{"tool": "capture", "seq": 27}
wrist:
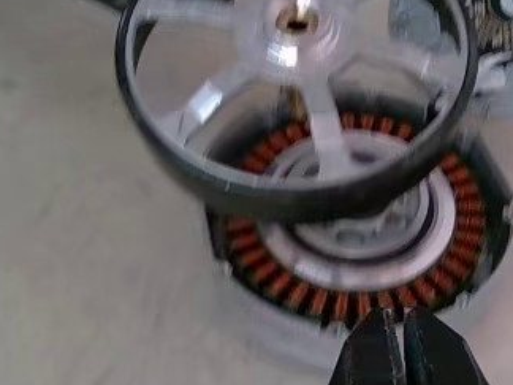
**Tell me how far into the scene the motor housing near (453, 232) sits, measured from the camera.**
168 millimeters from the camera.

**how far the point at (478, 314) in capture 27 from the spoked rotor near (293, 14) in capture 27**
101 millimeters

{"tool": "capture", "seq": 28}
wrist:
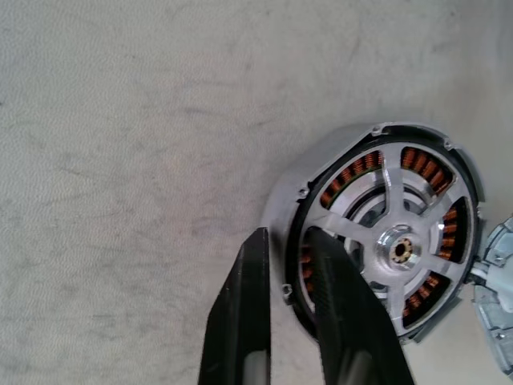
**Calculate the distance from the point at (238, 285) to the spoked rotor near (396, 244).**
Around 65 millimeters.

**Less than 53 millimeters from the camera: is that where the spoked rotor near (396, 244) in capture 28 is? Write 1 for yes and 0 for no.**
0

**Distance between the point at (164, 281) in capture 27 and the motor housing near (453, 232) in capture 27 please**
Just about 86 millimeters.

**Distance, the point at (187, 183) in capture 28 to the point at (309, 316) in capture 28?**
It's about 62 millimeters.

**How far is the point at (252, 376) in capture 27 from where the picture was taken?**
The point at (252, 376) in capture 27 sits about 167 millimeters away.

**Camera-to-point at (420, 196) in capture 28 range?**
About 120 millimeters from the camera.

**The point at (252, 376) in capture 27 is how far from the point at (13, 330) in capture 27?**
~68 millimeters

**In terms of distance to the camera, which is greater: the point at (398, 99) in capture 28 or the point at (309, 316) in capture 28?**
The point at (398, 99) in capture 28.

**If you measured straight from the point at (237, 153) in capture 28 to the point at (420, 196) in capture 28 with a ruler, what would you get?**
The distance is about 72 millimeters.

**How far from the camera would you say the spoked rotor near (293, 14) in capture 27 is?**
About 140 millimeters.

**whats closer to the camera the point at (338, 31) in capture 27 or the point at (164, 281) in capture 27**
The point at (338, 31) in capture 27 sits closer.

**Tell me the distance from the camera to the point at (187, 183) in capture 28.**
It's about 115 millimeters away.

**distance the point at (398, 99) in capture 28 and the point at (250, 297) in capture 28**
I get 117 millimeters.

